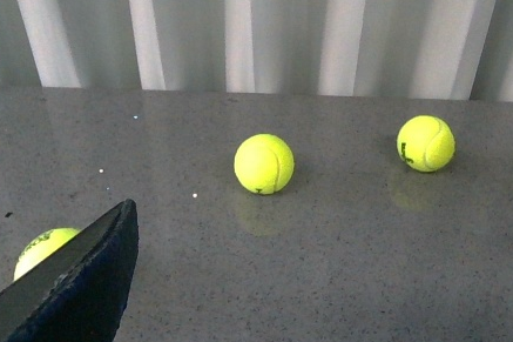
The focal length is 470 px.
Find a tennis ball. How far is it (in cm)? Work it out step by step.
Location: (263, 162)
Opposite edges: (237, 177), (291, 150)
Span in pixels = √((291 − 237)² + (177 − 150)²) = 60 px
True span ≈ 6.6 cm
Distance = focal length × true span / span in pixels = 470 × 6.6 / 60 = 51.7 cm
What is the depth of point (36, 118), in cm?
65.4
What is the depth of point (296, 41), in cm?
71.7
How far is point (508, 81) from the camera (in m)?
0.739
